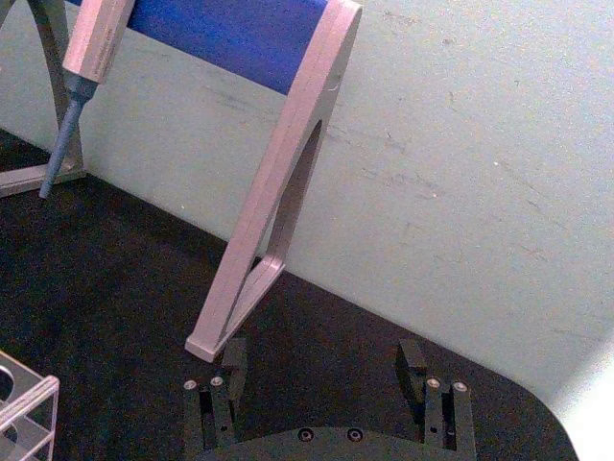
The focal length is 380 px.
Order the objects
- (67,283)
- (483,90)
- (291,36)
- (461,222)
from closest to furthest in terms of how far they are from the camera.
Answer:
1. (291,36)
2. (67,283)
3. (483,90)
4. (461,222)

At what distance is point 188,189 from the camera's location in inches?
18.26

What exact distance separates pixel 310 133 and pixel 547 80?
22.0cm

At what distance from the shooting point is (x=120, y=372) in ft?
0.863

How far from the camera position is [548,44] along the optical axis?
315 millimetres

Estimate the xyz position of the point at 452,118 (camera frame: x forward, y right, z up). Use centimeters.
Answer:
(35.3, 13.8, 10.5)

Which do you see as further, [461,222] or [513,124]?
[461,222]

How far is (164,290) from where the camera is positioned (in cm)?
35.0

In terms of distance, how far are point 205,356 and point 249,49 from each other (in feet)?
0.760

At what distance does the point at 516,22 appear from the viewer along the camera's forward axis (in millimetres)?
316

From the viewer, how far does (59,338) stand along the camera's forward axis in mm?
269

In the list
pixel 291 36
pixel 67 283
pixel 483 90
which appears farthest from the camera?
pixel 483 90

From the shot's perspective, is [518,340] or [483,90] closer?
[483,90]

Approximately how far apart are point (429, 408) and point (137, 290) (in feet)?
0.935

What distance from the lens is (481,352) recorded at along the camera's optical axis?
16.65 inches

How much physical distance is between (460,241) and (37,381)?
0.361m

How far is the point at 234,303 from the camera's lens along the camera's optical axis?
0.289 metres

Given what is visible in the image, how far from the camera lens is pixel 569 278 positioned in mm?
372

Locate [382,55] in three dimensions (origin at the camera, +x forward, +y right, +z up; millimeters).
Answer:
(353, 73, 165)

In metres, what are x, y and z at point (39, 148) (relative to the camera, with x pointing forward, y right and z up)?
(0.499, -0.353, 0.110)

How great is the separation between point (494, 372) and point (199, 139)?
426 mm

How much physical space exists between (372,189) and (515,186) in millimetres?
136

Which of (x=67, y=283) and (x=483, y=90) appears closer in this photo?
(x=67, y=283)
